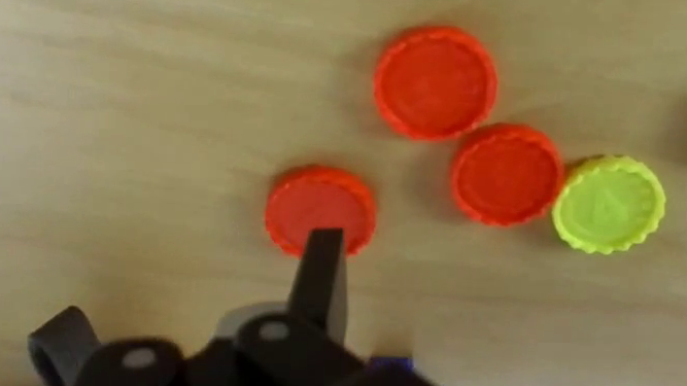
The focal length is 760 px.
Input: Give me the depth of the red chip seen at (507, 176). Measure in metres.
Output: 0.208
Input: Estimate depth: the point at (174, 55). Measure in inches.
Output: 7.8
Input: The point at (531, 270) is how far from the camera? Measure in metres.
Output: 0.237
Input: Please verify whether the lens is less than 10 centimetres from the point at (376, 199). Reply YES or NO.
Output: NO.
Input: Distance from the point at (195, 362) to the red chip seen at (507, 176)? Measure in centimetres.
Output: 11.7
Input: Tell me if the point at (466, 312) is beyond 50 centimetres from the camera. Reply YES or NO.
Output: NO.
